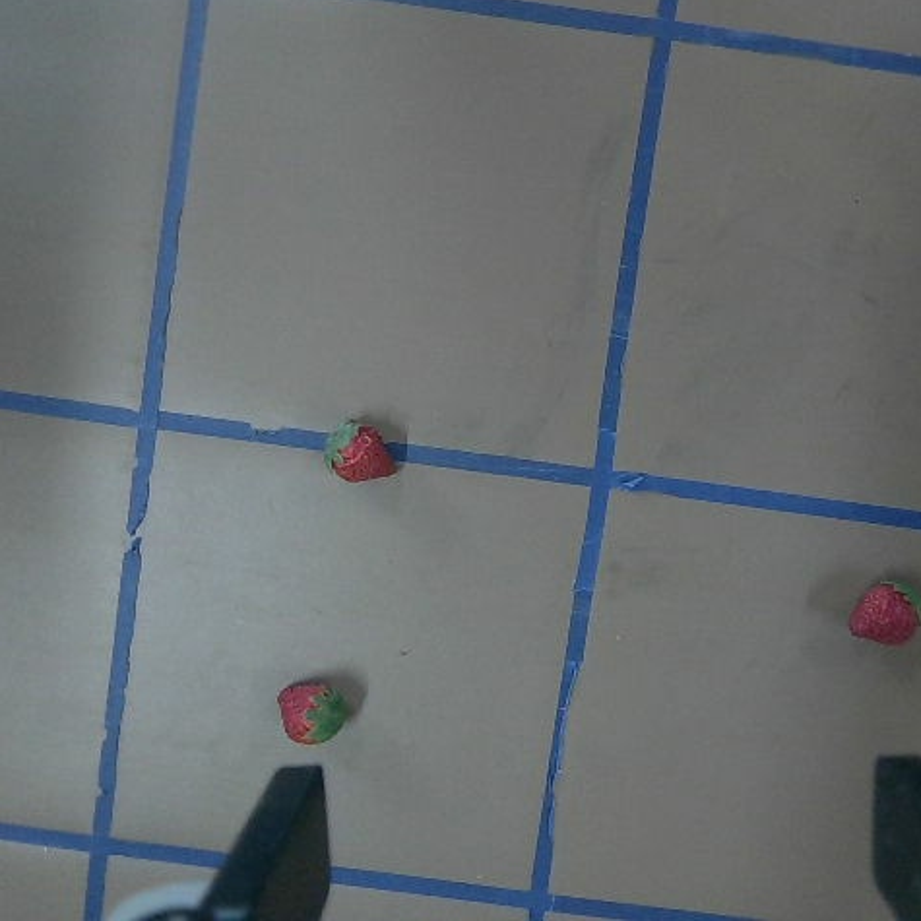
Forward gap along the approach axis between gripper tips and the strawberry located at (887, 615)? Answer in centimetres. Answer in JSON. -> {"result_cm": 30.3}
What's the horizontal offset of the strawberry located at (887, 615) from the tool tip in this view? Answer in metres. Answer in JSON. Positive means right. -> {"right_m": 0.171}
